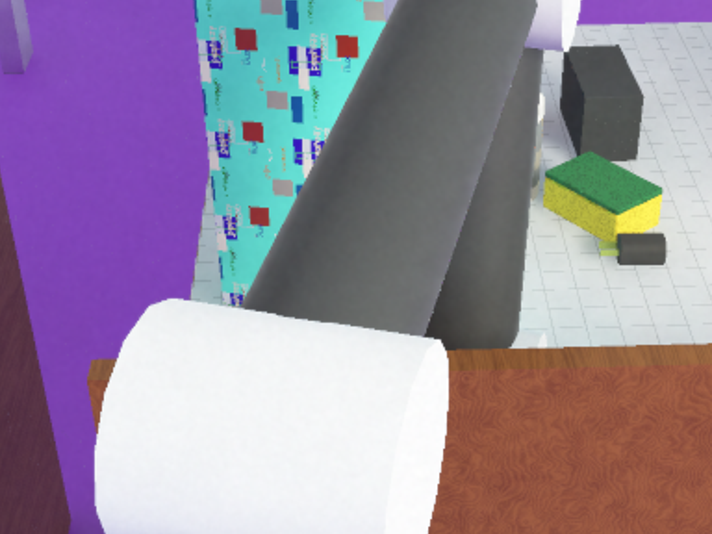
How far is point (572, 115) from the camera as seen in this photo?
1.416 meters

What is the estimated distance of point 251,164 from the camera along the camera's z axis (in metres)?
1.102

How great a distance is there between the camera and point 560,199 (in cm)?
128.9

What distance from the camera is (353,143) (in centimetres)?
59.9

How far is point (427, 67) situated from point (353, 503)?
0.880 ft

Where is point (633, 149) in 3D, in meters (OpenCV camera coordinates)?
(0.283, -0.120, 1.380)

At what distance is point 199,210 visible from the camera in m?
2.926

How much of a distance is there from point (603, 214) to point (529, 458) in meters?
0.469

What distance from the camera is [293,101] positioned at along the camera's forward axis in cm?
106.1

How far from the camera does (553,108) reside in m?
1.488

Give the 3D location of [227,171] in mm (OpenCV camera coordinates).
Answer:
(-106, -79, 1111)

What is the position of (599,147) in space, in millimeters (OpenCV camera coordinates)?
(249, -122, 1377)

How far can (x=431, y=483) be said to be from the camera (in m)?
0.518

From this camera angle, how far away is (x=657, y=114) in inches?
57.92
